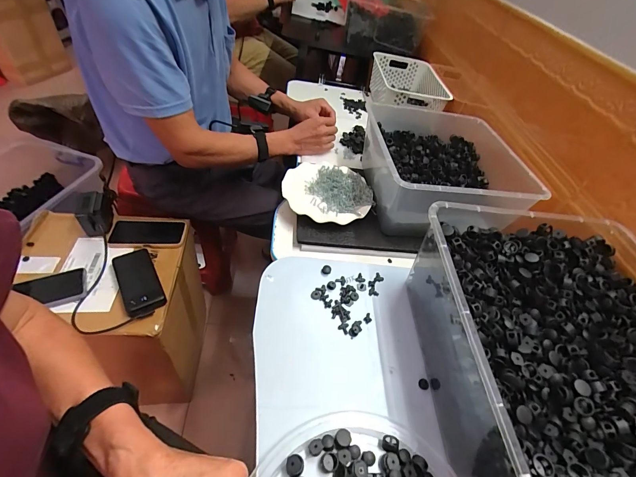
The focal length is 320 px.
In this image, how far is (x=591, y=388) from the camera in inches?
12.80

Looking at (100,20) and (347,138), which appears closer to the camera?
(100,20)

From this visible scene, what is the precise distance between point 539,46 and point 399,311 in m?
0.746

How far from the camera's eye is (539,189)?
0.577m

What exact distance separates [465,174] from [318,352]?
0.545 m

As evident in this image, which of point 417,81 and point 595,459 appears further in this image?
point 417,81

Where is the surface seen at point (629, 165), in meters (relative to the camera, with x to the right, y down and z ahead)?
(0.430, -0.101, 0.423)

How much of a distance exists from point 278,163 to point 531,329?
2.750ft

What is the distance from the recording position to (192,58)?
60.1 cm

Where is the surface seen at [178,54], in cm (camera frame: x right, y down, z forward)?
(-25.1, -33.3, 56.8)

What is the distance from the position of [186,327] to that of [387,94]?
2.845ft

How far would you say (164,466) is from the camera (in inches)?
9.24

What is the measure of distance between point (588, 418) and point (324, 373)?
0.270 meters

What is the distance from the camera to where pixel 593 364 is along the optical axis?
1.155ft

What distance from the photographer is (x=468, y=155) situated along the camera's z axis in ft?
2.448

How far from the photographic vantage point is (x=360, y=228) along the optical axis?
0.600 meters

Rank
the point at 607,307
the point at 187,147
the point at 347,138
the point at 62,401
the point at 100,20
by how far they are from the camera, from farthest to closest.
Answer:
1. the point at 347,138
2. the point at 187,147
3. the point at 100,20
4. the point at 607,307
5. the point at 62,401

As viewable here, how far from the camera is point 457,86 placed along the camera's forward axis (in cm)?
117.2

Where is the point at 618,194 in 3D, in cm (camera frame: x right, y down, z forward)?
(44.3, -6.5, 45.3)

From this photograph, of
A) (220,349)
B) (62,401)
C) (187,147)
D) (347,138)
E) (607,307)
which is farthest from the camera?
(220,349)

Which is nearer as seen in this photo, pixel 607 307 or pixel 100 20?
pixel 607 307

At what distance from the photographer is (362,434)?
1.137 feet

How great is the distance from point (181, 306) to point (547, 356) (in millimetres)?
743
